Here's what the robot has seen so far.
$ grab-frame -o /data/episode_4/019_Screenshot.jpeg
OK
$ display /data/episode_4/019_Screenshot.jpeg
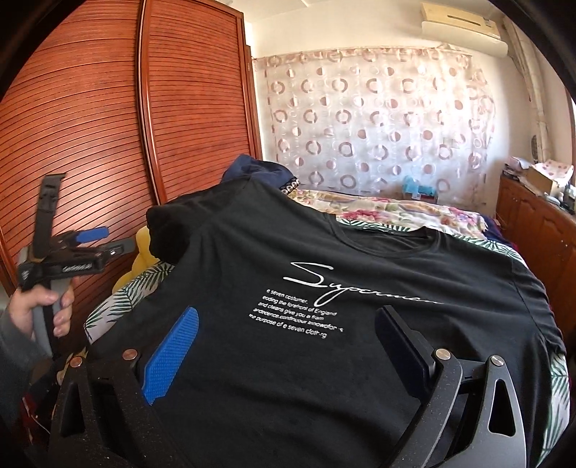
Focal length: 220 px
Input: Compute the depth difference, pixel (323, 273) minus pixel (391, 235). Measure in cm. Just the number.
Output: -7.4
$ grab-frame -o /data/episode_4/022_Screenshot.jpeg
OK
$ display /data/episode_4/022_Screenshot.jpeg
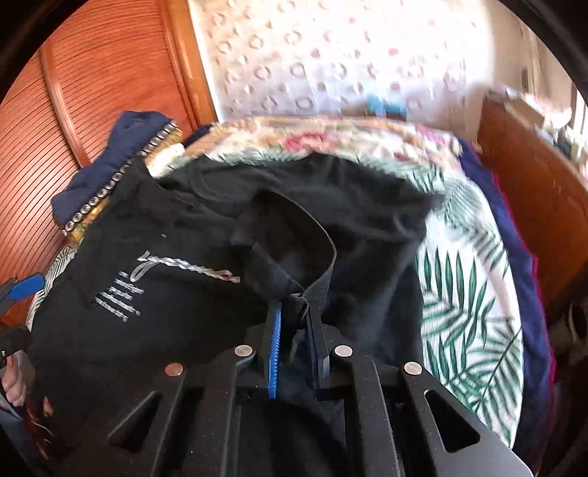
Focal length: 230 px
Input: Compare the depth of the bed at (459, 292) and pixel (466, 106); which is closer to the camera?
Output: bed at (459, 292)
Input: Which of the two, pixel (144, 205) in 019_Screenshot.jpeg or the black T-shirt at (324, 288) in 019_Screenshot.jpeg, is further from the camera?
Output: pixel (144, 205) in 019_Screenshot.jpeg
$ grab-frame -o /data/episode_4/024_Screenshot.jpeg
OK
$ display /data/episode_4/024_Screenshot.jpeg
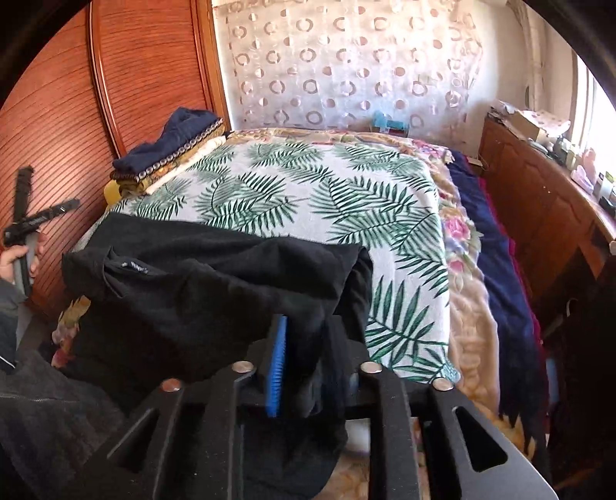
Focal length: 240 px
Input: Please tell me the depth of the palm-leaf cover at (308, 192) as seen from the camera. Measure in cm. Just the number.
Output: 34.4
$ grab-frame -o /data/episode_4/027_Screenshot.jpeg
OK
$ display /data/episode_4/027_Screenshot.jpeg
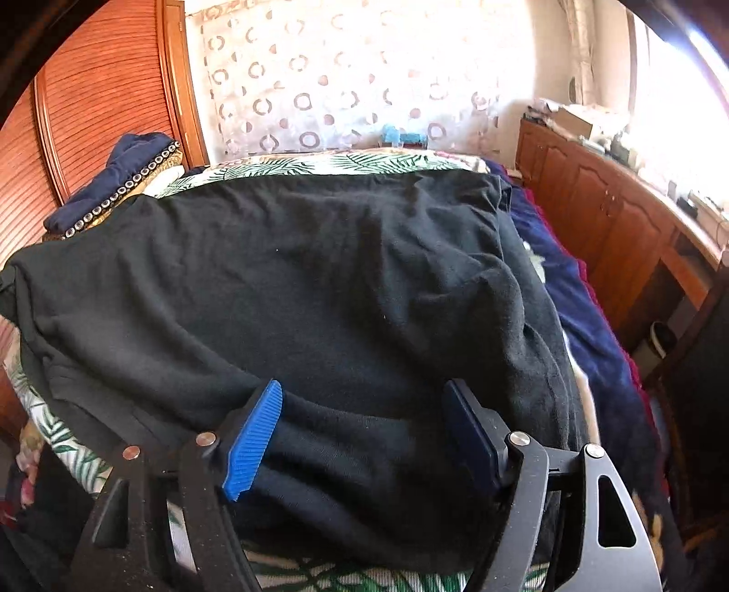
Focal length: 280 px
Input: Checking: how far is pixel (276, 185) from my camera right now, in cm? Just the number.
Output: 27.1
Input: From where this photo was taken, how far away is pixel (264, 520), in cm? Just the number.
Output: 8.5
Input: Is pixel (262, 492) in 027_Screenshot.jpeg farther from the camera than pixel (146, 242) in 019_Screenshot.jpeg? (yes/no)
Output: No.
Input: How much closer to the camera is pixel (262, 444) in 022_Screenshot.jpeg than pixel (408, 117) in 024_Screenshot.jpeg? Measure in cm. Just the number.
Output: 156.1
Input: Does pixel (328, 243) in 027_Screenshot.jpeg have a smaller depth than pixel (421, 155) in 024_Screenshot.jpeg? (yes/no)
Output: Yes.
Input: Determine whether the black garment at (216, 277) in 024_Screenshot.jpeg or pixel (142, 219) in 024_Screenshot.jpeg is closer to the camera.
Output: black garment at (216, 277) in 024_Screenshot.jpeg
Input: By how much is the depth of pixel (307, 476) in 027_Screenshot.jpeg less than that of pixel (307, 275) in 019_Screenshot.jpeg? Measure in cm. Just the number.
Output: 21.7
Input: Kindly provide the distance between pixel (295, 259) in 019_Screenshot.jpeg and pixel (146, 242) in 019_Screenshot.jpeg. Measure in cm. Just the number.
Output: 46.1
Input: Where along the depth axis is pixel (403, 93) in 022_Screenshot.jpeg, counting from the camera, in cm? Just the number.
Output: 131.0
